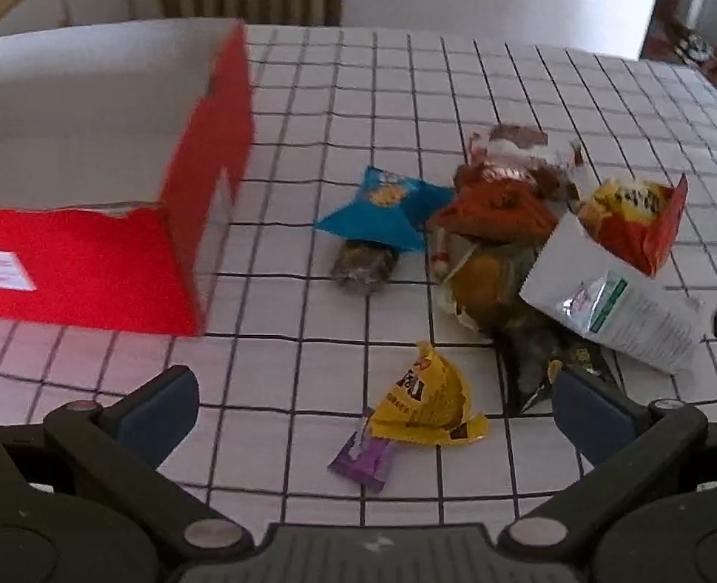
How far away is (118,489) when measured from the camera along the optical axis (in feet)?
0.223

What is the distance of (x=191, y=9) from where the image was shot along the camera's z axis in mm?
1092

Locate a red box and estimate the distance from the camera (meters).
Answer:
(43,181), 0.393 meters

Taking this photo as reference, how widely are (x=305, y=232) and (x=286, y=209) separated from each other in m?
0.027

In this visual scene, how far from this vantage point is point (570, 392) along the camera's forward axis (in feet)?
0.415

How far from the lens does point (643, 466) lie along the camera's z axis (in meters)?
0.071

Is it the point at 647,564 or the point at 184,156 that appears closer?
the point at 647,564

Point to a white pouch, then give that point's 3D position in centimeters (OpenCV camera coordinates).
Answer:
(612, 311), at (13.4, 1.3, 27.3)

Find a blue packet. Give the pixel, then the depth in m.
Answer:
[383,211], 0.327 m

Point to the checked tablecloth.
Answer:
(530, 78)

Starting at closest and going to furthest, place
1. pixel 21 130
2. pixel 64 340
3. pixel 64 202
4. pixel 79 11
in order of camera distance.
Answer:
pixel 64 340, pixel 64 202, pixel 21 130, pixel 79 11

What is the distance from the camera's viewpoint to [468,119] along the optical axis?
464 mm

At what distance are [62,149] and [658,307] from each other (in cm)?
46.2

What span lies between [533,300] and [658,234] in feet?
0.298

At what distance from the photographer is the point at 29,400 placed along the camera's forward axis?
274 millimetres

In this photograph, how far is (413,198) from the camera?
13.42 inches

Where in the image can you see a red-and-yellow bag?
[642,214]

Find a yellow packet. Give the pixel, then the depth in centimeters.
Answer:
[426,399], 25.6 centimeters

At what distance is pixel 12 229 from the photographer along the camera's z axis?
238 millimetres

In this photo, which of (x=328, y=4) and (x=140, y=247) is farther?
(x=328, y=4)

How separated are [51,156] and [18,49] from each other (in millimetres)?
99

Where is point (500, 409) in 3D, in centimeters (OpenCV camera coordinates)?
(7.6, 6.4, 28.7)

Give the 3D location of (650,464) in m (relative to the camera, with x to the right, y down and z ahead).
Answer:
(0.042, 0.026, 0.071)
